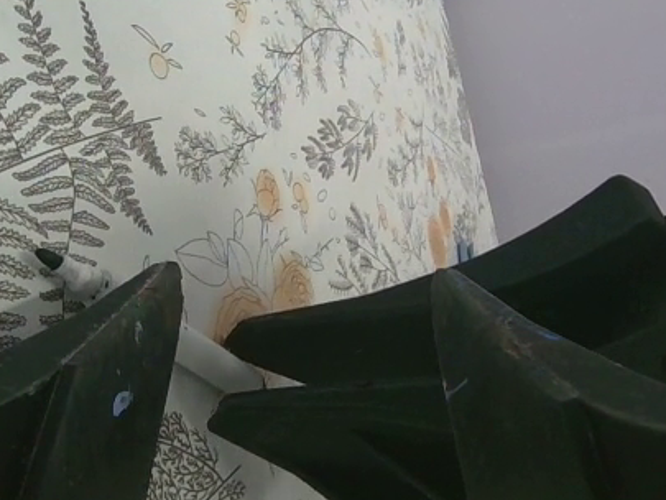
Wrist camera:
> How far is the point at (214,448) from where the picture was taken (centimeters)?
18.3
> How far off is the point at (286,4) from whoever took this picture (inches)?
10.8
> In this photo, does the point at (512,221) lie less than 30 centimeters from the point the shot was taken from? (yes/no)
No
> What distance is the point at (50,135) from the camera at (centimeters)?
14.1
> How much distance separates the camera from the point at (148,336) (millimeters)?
124
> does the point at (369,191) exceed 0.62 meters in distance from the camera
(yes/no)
No
